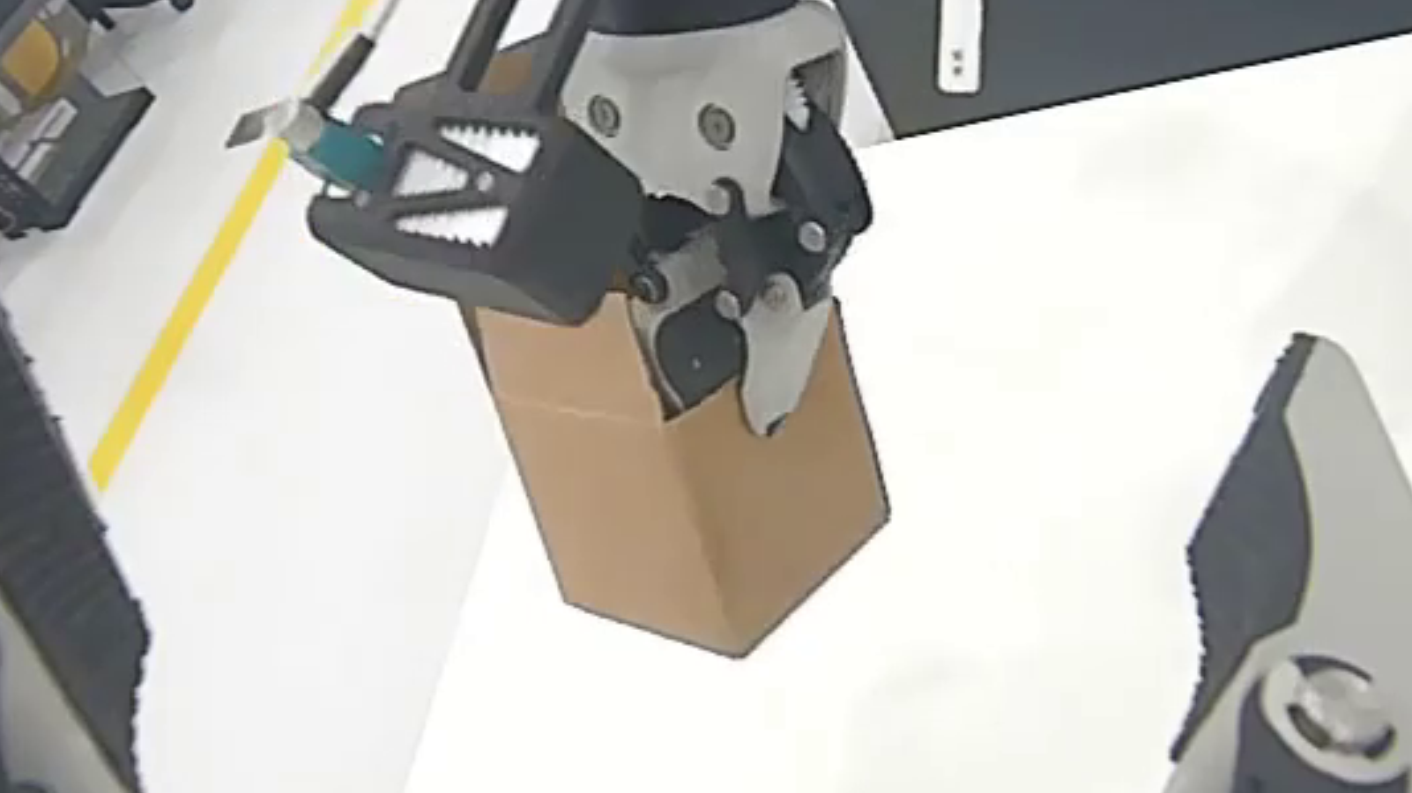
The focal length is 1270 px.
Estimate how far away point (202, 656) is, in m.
1.842
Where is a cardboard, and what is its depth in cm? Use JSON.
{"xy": [699, 529], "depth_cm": 37.2}
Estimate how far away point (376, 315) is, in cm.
219.2
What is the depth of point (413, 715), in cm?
159.2
